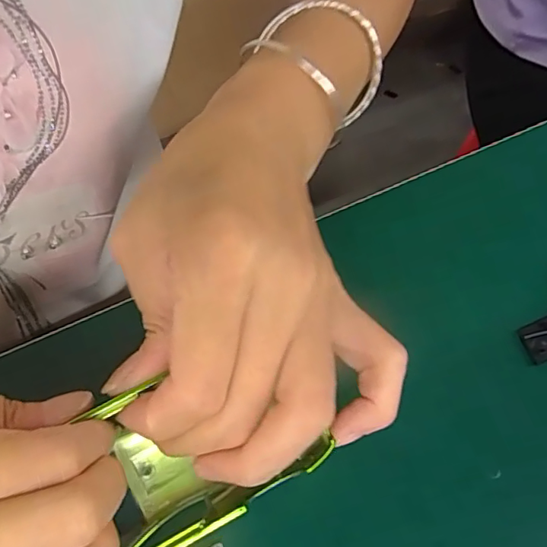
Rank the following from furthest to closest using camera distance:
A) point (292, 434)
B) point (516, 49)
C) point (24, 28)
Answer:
1. point (516, 49)
2. point (24, 28)
3. point (292, 434)

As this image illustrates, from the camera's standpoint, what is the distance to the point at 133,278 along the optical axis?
0.593ft

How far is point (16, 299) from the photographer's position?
25.9 centimetres

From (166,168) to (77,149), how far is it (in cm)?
6.5

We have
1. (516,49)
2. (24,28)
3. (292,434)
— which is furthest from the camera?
(516,49)

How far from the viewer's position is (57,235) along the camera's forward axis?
0.24 m

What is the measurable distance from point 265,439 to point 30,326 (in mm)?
178

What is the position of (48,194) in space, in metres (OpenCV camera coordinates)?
(-0.100, -0.034, 0.228)

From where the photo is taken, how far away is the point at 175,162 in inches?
6.97

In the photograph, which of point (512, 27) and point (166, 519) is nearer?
point (166, 519)

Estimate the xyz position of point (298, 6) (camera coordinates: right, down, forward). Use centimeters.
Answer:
(1.0, -12.2, 25.1)

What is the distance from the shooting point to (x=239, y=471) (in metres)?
0.16

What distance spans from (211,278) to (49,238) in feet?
0.44

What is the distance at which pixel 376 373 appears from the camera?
176 millimetres

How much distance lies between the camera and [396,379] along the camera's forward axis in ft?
0.58

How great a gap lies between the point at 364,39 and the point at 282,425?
19.1 centimetres

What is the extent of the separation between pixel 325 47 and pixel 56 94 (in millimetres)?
127

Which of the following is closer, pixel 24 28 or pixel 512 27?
pixel 24 28

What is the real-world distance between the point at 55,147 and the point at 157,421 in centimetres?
12.5

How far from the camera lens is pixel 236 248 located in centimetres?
14.4

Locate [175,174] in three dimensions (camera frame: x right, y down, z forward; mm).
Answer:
(-33, -32, 174)

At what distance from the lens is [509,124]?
565 mm
